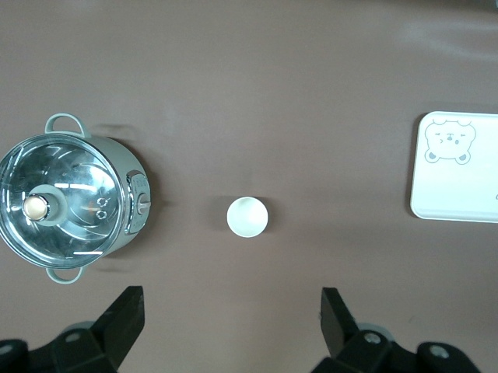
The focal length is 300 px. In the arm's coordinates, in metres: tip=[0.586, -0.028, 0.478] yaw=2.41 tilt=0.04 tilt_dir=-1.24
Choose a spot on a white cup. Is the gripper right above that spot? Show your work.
White cup: pixel (247, 213)
Where the gripper would land: (254, 208)
Gap right in the image ≈ -0.012 m
Gap up in the image ≈ -0.009 m
Image right, in the arm's axes = (cos(yaw), sin(yaw)) = (cos(2.41), sin(2.41)) = (-0.744, 0.668)
Image up, in the arm's axes = (-sin(yaw), cos(yaw)) = (-0.668, -0.744)
Move = gap right * image right + gap up * image up = -0.012 * (-0.744, 0.668) + (-0.009) * (-0.668, -0.744) = (0.015, -0.001) m
New position = tip + move = (0.586, -0.028) + (0.015, -0.001) = (0.601, -0.029) m
Length of the move = sqrt(0.015^2 + (-0.001)^2) = 0.015 m
Lined up (within 0.02 m)? 0.015 < 0.02, so yes
